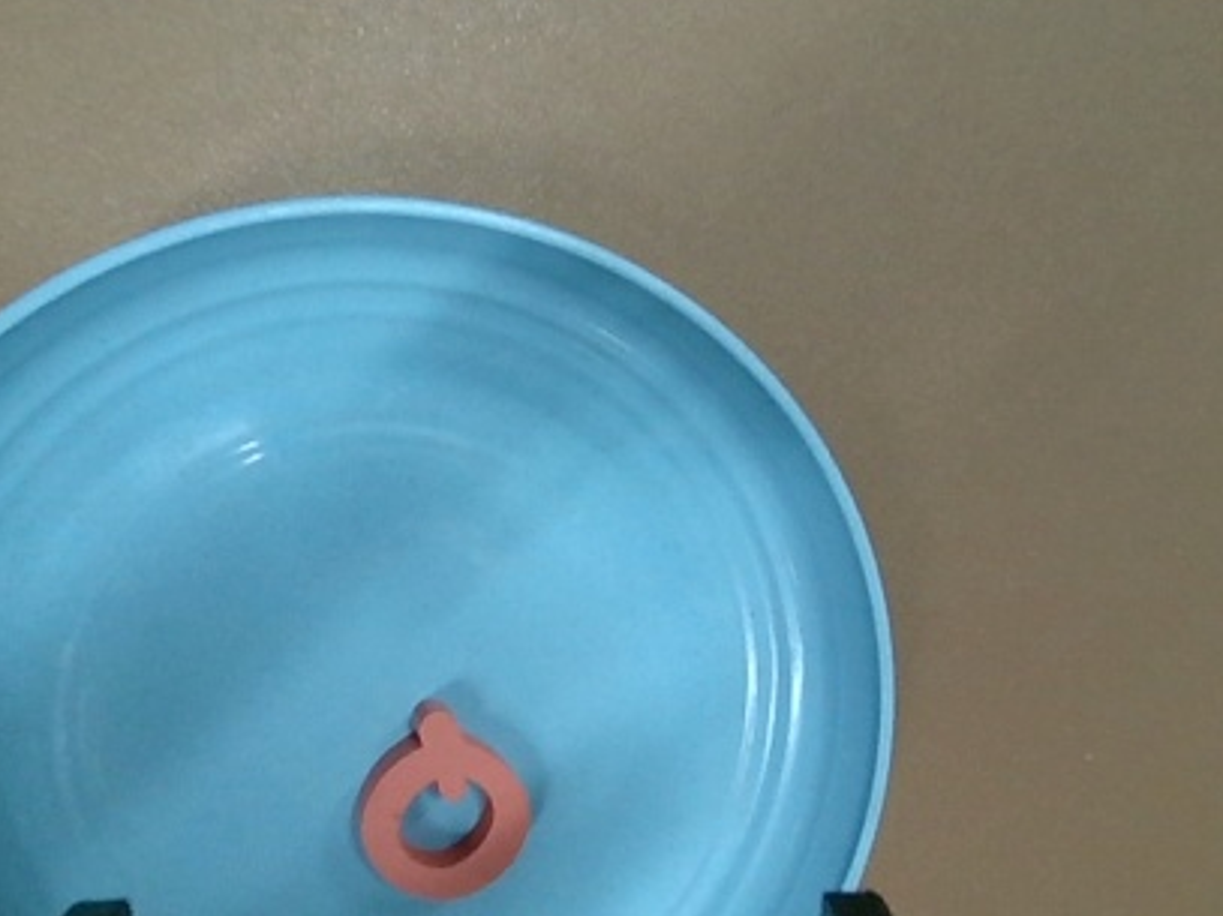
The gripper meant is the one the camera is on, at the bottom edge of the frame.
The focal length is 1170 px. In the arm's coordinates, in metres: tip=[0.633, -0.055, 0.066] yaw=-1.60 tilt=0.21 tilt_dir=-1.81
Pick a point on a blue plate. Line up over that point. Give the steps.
Blue plate: pixel (295, 470)
Going straight down, the gripper lands at: (434, 752)
Gap right in the picture ≈ -0.024 m
Gap up in the picture ≈ 0.055 m
Picture right, in the arm's axes = (cos(yaw), sin(yaw)) = (cos(-1.60), sin(-1.60)) = (-0.029, -1.000)
Picture up, in the arm's axes = (-sin(yaw), cos(yaw)) = (1.000, -0.029)
Move = gap right × picture right + gap up × picture up = -0.024 × (-0.029, -1.000) + 0.055 × (1.000, -0.029) = (0.056, 0.022) m
New position = tip + move = (0.633, -0.055) + (0.056, 0.022) = (0.689, -0.033) m
Length of the move = √(0.056² + 0.022²) = 0.060 m
Lined up already (within 0.02 m)? 0.060 ≥ 0.02, so no
